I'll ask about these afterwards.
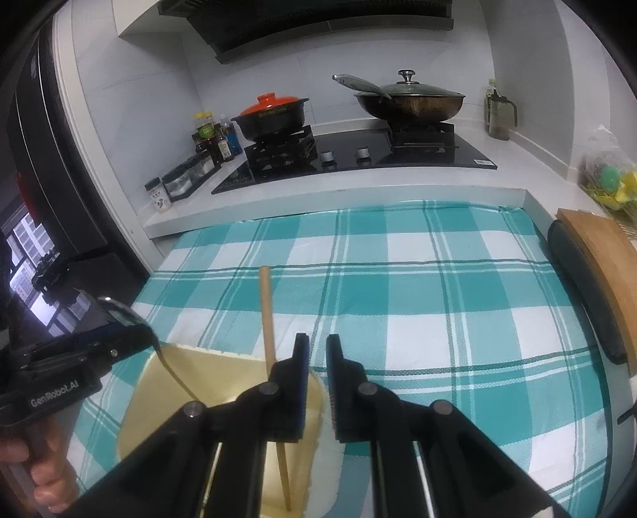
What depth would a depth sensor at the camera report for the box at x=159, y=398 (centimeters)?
16.4 centimetres.
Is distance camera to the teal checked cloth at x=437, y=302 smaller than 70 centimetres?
Yes.
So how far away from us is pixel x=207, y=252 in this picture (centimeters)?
50.4 centimetres.
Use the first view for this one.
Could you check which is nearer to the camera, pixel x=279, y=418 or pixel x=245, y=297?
Pixel x=279, y=418.
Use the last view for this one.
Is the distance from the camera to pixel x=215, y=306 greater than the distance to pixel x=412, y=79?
No.
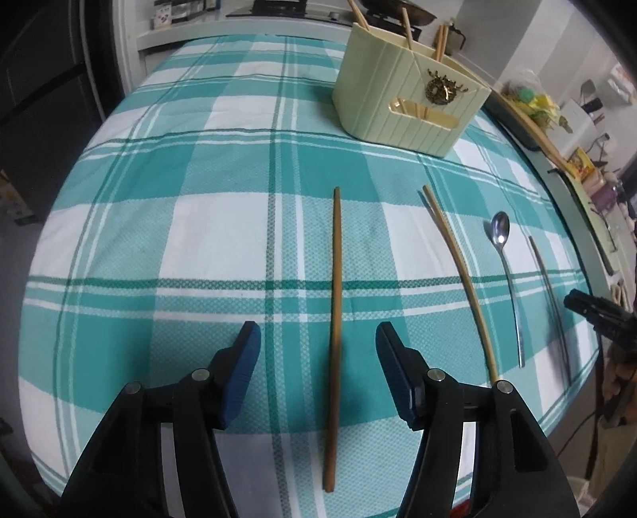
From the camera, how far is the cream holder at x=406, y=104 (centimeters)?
20.6 centimetres.
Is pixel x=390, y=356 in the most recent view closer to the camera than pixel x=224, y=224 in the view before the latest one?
Yes.
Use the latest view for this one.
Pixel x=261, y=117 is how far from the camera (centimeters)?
23.9 centimetres.
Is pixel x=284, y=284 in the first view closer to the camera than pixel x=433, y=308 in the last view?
No.
